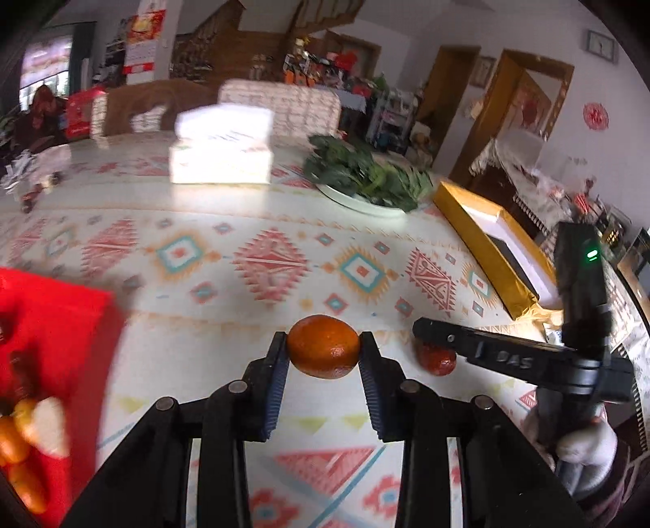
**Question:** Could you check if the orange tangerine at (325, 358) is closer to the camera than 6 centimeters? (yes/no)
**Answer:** no

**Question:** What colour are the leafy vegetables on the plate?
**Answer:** Dark green

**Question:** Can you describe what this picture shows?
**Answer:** A black robotic gripper holds a small orange fruit over a dining table with a patterned cover, while a second gripper on the right is near a small reddish fruit, with a tissue box, leafy greens and open boxes around them.

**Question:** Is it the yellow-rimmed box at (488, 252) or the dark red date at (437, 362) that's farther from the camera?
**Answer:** the yellow-rimmed box

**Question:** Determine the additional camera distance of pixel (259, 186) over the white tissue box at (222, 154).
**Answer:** 5.0 centimeters

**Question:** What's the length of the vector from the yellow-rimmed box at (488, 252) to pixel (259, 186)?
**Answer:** 35.3 centimeters

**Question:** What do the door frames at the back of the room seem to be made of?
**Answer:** They seem to be made of wood.

